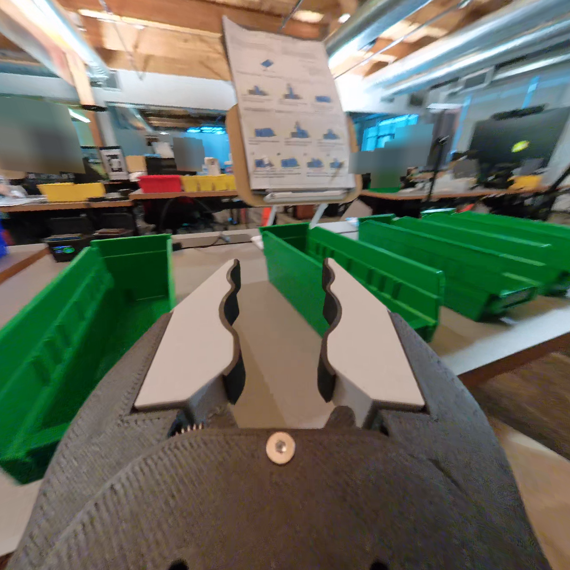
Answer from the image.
Pick the nearer of pixel (x=512, y=182) and pixel (x=277, y=468). pixel (x=277, y=468)
how far pixel (x=512, y=182) from pixel (x=277, y=468)
Report lengths in centimetres. Number only. 444
Estimate depth: pixel (x=536, y=149). Report lengths in centimetres. Number only. 455
Which is the far one, pixel (x=97, y=12) or pixel (x=516, y=53)? pixel (x=516, y=53)
How distant is pixel (x=536, y=149) from pixel (x=516, y=53) (centimetres)? Number only. 170
